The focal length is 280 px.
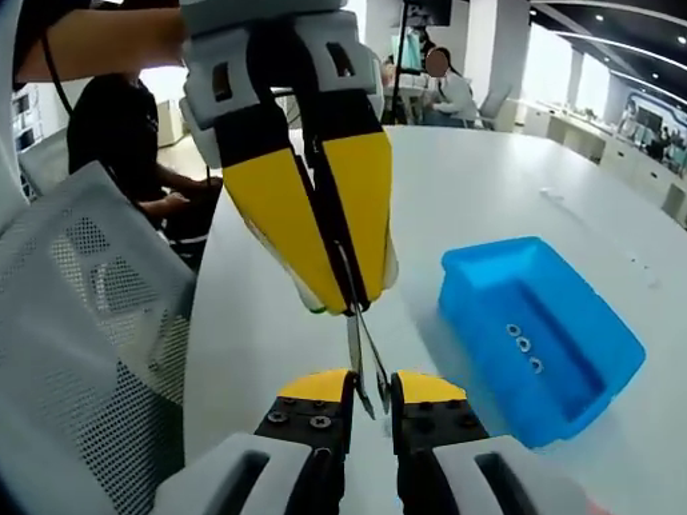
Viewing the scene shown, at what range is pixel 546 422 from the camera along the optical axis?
0.112m

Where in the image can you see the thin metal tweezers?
(355, 340)

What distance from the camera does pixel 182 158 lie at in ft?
9.220

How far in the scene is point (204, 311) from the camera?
23.4 centimetres

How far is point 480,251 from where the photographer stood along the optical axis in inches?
8.66

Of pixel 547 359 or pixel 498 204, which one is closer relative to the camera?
pixel 547 359

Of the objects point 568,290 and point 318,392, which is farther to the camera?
point 568,290

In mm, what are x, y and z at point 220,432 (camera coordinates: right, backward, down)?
(-86, -151, 118)

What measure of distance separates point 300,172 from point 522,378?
0.550 feet

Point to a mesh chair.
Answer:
(64, 318)

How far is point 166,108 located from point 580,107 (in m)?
7.078

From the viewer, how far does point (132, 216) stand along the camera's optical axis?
0.207 metres

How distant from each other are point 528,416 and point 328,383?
0.137 m

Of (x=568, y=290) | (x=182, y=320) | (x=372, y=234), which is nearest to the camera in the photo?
(x=372, y=234)

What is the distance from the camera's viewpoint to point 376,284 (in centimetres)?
7.6

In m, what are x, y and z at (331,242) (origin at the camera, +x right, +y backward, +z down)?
(-0.003, -0.080, -0.004)

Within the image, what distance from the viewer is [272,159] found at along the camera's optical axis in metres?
0.076

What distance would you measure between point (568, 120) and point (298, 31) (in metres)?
3.363

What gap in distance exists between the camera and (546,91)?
10.771 ft
